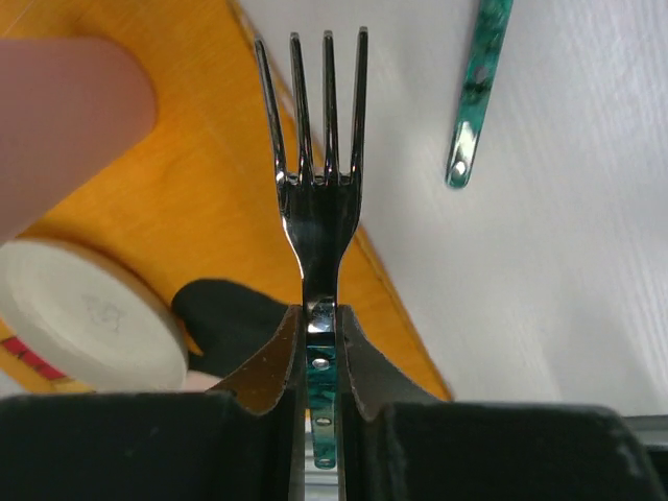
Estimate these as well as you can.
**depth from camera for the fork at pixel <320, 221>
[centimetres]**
Approximately 12.4 cm.

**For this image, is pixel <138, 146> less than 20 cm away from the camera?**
no

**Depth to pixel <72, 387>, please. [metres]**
Depth: 0.508 m.

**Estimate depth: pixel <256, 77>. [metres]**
0.211 m or so.

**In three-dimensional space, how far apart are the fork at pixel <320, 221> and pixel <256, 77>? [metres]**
approx 0.124 m

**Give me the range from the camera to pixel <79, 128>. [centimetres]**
Its depth is about 18.5 cm.

